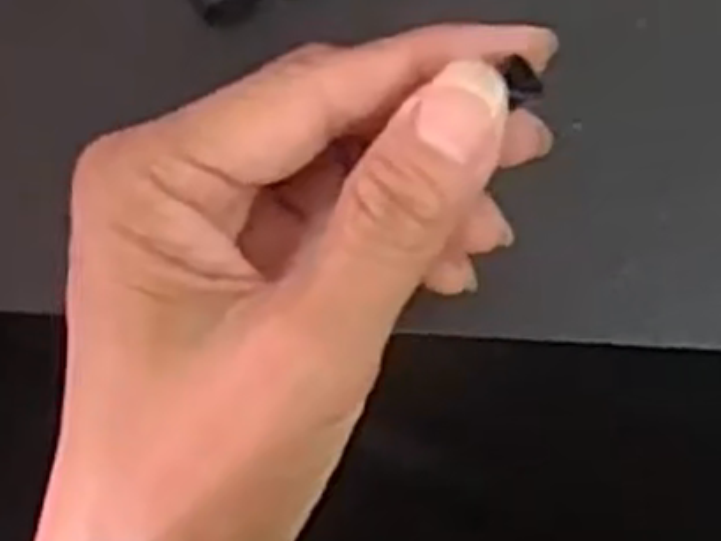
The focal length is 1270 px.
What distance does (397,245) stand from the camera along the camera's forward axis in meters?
0.223

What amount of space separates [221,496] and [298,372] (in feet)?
0.085

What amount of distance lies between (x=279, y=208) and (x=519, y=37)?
0.202ft

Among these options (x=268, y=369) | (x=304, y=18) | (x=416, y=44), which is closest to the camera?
(x=268, y=369)

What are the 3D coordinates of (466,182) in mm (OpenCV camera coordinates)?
(19, -16, 227)

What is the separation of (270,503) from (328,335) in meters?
0.031

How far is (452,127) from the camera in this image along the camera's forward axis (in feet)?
0.735

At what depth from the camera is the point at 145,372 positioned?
22.4 cm

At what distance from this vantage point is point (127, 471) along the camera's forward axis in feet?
0.726

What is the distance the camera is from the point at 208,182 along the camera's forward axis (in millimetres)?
233

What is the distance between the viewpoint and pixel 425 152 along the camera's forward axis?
0.739 ft

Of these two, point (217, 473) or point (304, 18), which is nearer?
point (217, 473)

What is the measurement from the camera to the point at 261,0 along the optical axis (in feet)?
0.998

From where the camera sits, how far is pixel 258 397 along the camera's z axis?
0.215 meters

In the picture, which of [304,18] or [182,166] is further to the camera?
[304,18]

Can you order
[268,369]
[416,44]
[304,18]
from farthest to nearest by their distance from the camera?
[304,18] → [416,44] → [268,369]

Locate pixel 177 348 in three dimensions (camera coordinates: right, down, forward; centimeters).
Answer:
(-3.3, 1.4, 22.7)

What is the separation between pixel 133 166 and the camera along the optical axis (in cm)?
22.9

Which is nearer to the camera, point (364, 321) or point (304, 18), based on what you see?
point (364, 321)

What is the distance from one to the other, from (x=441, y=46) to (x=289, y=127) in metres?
0.033

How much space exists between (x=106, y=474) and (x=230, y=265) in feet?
0.142

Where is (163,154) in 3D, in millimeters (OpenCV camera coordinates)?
(-36, -21, 230)

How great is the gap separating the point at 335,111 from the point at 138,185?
0.127 ft
